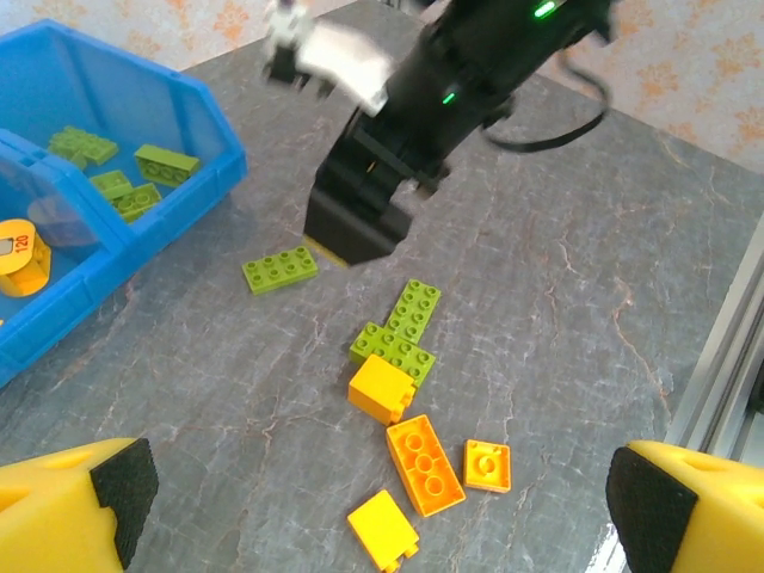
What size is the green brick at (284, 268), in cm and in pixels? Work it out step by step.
Actual size ≈ 6.3 cm
Endpoints: (247, 280), (313, 260)
Apparent size = √((313 - 247)² + (280 - 260)²) = 69 px
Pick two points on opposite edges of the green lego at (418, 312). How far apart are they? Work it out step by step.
Actual size ≈ 3.3 cm
Endpoints: (397, 302), (430, 318)
Apparent size = √((430 - 397)² + (318 - 302)²) = 37 px
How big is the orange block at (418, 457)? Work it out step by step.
Actual size ≈ 6.4 cm
Endpoints: (401, 422), (444, 509)
Apparent size = √((444 - 401)² + (509 - 422)²) = 97 px
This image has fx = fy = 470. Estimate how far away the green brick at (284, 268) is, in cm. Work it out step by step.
Depth = focal length × actual size / apparent size = 470 × 6.3 / 69 = 42.9 cm
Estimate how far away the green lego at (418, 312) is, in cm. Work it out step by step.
Depth = focal length × actual size / apparent size = 470 × 3.3 / 37 = 41.9 cm
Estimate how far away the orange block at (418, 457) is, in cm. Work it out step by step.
Depth = focal length × actual size / apparent size = 470 × 6.4 / 97 = 31.0 cm
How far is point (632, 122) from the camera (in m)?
0.662
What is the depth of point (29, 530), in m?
0.062
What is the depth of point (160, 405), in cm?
35.6
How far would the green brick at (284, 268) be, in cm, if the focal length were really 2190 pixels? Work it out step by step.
Depth = focal length × actual size / apparent size = 2190 × 6.3 / 69 = 200.0 cm
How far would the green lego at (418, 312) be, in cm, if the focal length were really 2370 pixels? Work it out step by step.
Depth = focal length × actual size / apparent size = 2370 × 3.3 / 37 = 211.4 cm
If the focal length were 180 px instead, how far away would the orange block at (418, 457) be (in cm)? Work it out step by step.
Depth = focal length × actual size / apparent size = 180 × 6.4 / 97 = 11.9 cm
